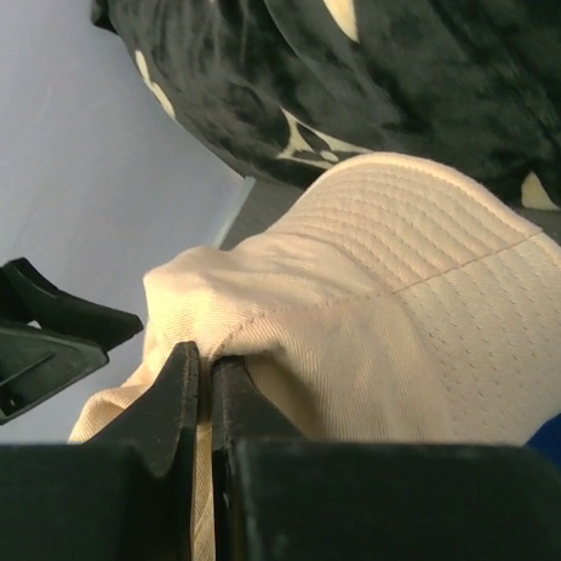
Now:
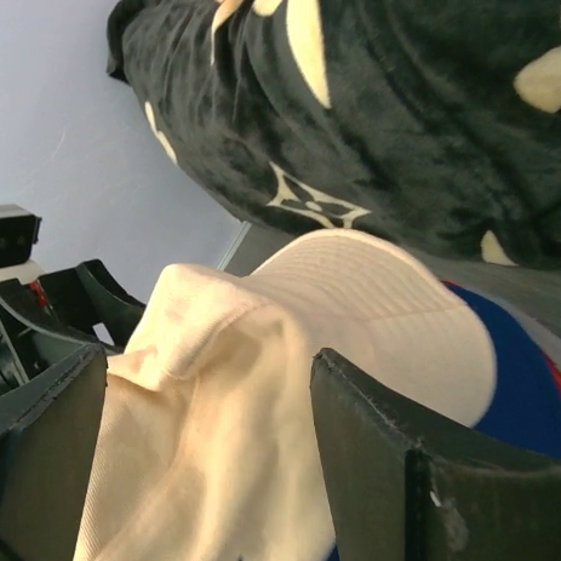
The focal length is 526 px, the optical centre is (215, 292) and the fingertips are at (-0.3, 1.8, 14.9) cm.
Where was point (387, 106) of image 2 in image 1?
[427, 32]
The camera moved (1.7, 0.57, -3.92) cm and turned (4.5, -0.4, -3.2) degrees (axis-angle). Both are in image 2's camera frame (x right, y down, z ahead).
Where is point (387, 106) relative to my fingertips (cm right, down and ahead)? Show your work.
Match in image 1: (427, 32)
Lens distortion: small
With the camera's turn undone = (427, 32) rotated by (-4.5, 0.4, 3.2) degrees = (437, 93)
Parallax in x = 437 - 387 = 50 px
Pixels from centre = 437 - 215 = 222 px
Depth = (focal length * move right - pixels from centre * move ahead) / parallax = (526 * 1.7 - 222 * (-3.92)) / 50 = (894.2 - (-870.24)) / 50 = 1764.44 / 50 = 35.3 cm
Right of the camera ~ 11.6 cm
Down from the camera ~ -12.6 cm
Offset = (right, down, depth) - fingertips = (11.6, -12.6, 35.3) - (-0.3, 1.8, 14.9) = (11.9, -14.4, 20.4) cm
Between the fingers? no
